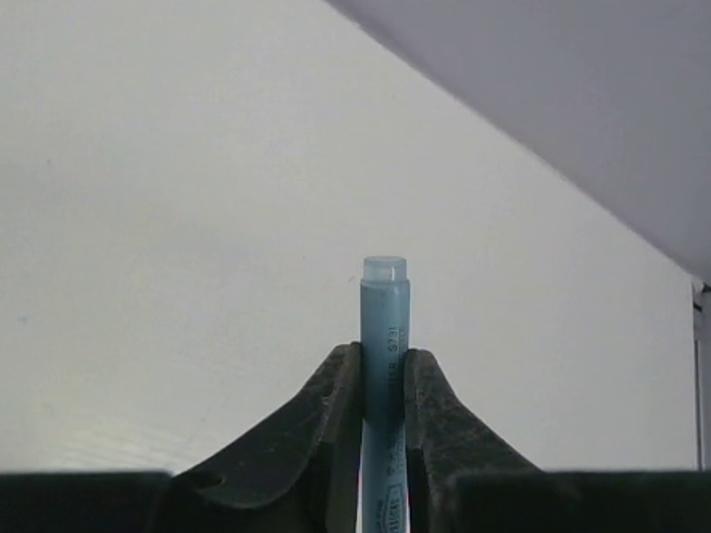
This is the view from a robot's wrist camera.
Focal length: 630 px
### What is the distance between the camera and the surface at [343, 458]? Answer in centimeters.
10.3 centimeters

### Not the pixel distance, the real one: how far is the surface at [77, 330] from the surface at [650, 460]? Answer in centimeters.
50.5 centimeters

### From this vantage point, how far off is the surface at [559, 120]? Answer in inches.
20.5 inches

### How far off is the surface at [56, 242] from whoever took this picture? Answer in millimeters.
314 millimeters

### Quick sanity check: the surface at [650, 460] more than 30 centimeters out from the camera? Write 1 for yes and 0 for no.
1

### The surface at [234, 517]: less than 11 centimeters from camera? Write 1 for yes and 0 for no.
1

